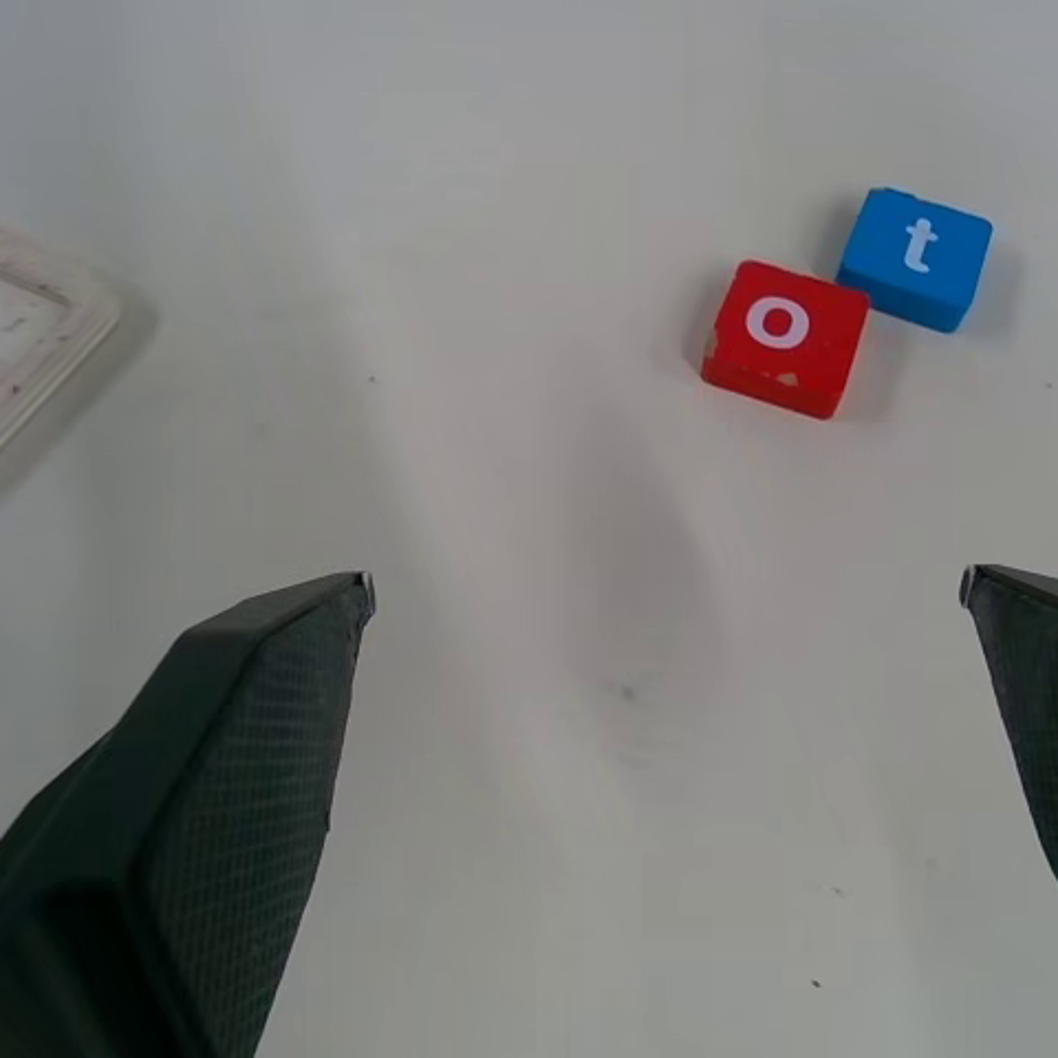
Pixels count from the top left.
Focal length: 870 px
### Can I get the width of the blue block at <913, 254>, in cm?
~3.2 cm.

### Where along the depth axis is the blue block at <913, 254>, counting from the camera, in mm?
~210 mm.

